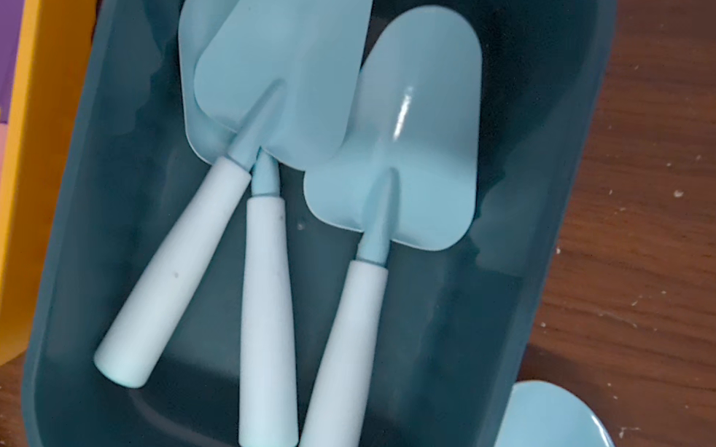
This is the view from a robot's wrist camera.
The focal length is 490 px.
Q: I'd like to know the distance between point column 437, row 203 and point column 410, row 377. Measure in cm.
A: 7.7 cm
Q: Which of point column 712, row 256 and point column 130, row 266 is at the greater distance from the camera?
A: Point column 712, row 256
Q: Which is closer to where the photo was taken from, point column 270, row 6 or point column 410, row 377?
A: Point column 270, row 6
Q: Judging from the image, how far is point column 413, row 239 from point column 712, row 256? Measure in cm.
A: 13.2 cm
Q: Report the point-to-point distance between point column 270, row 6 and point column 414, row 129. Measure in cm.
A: 7.5 cm
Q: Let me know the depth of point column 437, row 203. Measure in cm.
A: 22.1 cm
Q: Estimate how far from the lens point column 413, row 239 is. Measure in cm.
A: 22.6 cm
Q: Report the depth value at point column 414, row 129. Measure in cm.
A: 21.4 cm
